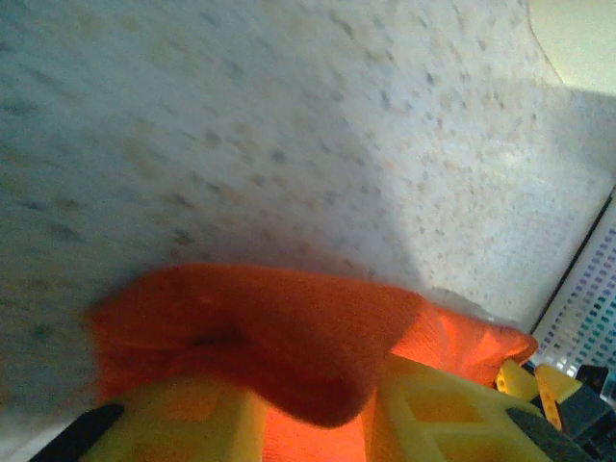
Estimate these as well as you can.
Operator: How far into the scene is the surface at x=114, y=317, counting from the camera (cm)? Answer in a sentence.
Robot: The camera is 7.0 cm from the surface at x=114, y=317.
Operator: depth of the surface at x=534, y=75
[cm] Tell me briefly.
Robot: About 15.9 cm.
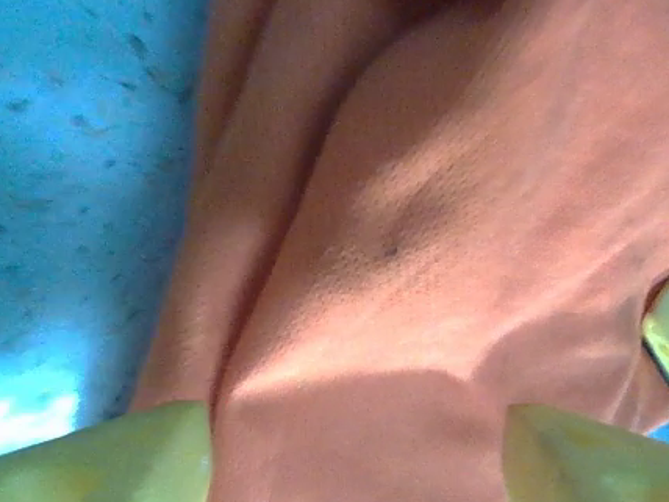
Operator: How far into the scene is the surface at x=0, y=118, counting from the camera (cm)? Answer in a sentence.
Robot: The camera is 8.9 cm from the surface at x=0, y=118.
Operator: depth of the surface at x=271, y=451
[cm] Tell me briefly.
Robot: About 12.2 cm.
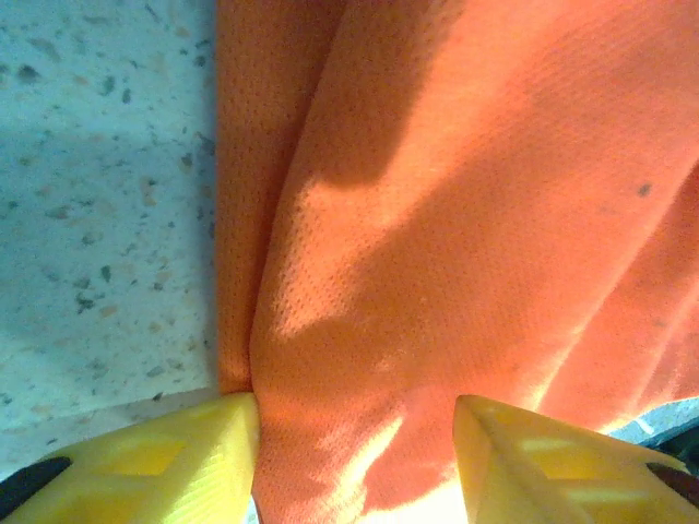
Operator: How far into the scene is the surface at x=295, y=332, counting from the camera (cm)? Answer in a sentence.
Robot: The camera is 7.8 cm from the surface at x=295, y=332.
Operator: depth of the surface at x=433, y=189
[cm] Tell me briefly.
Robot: About 7.4 cm.
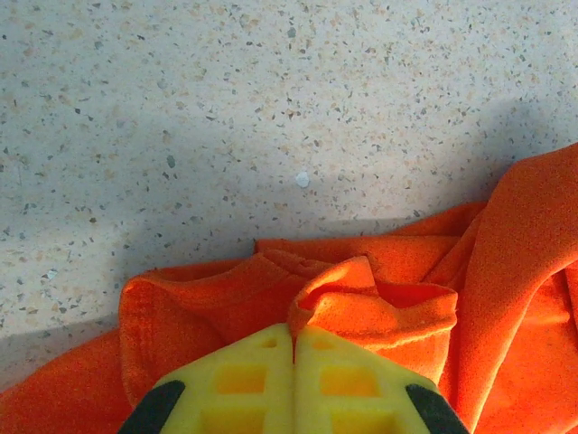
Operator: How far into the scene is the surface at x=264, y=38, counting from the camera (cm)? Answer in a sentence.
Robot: The camera is 16.6 cm from the surface at x=264, y=38.
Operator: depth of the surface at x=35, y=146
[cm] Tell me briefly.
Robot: About 14.0 cm.
